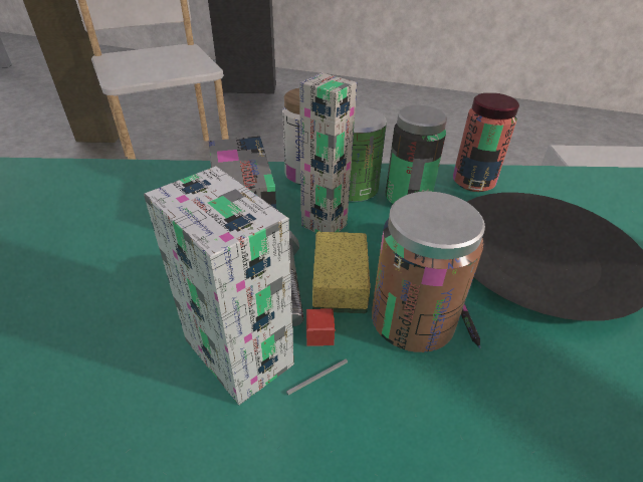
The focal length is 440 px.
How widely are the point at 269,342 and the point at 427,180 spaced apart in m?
0.315

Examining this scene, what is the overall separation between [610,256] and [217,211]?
18.31 inches

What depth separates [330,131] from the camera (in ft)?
1.470

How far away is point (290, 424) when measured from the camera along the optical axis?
1.167 ft

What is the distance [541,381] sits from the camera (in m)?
0.391

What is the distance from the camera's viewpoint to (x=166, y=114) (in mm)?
2435

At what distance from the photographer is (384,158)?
6.911 feet

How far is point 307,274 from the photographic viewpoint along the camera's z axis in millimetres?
490

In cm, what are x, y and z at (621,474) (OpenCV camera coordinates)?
(22.8, 17.7, 33.1)

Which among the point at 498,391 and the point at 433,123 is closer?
the point at 498,391

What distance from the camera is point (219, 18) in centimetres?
242.5

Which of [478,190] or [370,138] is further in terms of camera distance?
[478,190]

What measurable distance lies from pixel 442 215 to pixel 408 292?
7.0 centimetres

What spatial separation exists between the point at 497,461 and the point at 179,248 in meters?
0.289

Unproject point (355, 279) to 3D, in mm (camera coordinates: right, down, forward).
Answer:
(33, 38, 431)

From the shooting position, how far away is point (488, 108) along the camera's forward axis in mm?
549
